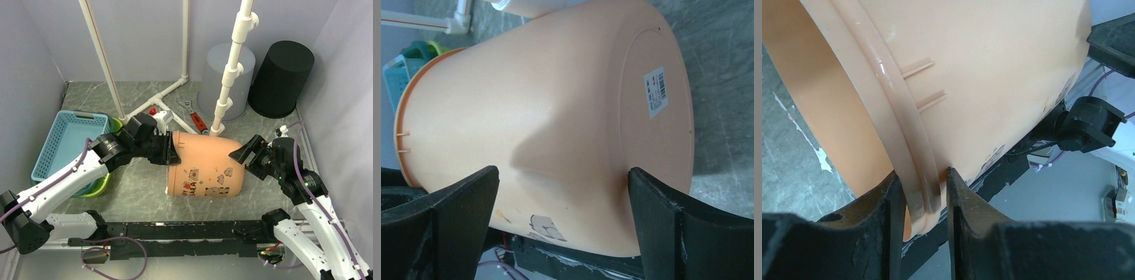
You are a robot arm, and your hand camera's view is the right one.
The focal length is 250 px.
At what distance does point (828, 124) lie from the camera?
9.74 inches

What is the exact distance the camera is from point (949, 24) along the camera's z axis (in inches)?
4.72

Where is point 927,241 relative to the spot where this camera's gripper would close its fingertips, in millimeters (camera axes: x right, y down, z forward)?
(-22, 151, 270)

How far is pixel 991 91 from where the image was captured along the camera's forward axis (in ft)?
0.488

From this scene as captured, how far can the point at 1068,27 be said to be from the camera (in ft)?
0.614

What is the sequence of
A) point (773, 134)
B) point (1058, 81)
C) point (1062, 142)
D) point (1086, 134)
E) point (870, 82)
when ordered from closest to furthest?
1. point (870, 82)
2. point (1058, 81)
3. point (773, 134)
4. point (1086, 134)
5. point (1062, 142)

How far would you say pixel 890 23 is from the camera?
103 millimetres

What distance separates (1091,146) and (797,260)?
459 mm

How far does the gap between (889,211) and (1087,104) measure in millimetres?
420

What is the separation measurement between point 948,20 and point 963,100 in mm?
40

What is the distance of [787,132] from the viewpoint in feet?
0.937

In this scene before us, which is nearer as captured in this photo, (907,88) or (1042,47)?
(907,88)

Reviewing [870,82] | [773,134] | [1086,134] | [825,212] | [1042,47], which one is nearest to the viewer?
[870,82]

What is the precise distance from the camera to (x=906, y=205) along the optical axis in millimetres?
125

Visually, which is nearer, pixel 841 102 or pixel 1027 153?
pixel 841 102

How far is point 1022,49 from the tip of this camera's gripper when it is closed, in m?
0.095

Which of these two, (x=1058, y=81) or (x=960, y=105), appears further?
(x=1058, y=81)

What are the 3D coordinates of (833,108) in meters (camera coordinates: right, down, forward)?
(-0.117, -0.032, 0.249)

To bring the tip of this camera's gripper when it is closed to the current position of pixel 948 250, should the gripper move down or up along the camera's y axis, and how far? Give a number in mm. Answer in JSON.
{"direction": "down", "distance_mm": 179}

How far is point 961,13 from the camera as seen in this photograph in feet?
0.405

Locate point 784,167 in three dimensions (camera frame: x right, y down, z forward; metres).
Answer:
(-0.195, 0.033, 0.289)

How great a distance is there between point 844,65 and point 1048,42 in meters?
0.142

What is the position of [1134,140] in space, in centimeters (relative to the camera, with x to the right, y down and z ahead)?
(29.4, 0.1, 40.8)

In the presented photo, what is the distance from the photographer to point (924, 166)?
11.8 cm

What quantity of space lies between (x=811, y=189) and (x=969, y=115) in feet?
0.860

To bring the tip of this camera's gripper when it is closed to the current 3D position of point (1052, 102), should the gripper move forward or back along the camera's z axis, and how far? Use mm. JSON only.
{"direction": "forward", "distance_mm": 77}

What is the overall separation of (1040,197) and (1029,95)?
18.05 inches
